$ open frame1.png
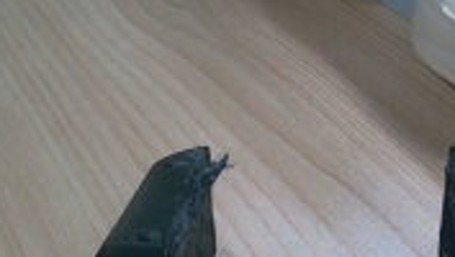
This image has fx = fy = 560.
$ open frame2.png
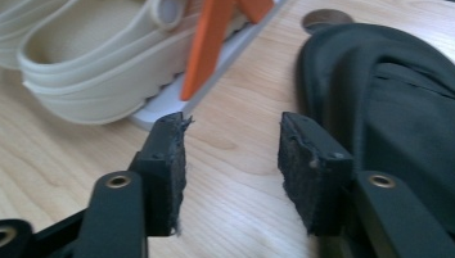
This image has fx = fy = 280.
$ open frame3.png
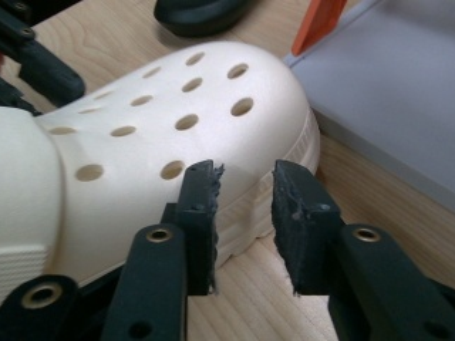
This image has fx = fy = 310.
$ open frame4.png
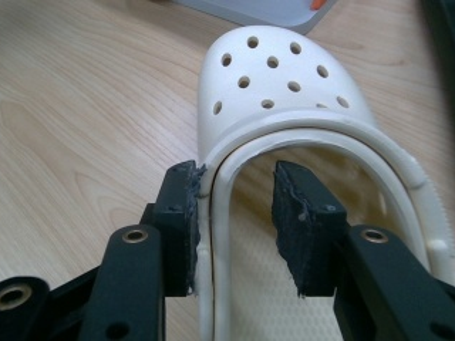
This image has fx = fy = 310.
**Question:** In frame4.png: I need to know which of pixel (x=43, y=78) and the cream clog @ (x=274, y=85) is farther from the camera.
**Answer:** I'd go with pixel (x=43, y=78).

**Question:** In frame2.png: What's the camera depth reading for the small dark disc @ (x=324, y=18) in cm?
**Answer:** That's 28.7 centimetres.

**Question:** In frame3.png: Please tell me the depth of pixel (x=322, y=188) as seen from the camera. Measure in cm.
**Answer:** Somewhere near 8.4 centimetres.

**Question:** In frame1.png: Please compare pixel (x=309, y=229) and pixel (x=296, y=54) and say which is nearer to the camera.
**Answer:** I'd say pixel (x=309, y=229).

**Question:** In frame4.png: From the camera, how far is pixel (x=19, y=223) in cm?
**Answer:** I'd say 21.1 centimetres.

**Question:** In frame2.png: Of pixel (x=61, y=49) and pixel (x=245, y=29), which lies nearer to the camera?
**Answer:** I'd say pixel (x=61, y=49).

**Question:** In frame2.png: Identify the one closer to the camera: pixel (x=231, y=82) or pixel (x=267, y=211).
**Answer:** Pixel (x=267, y=211) is closer.

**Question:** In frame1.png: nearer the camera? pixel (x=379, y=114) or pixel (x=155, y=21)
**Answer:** Pixel (x=379, y=114) sits closer.

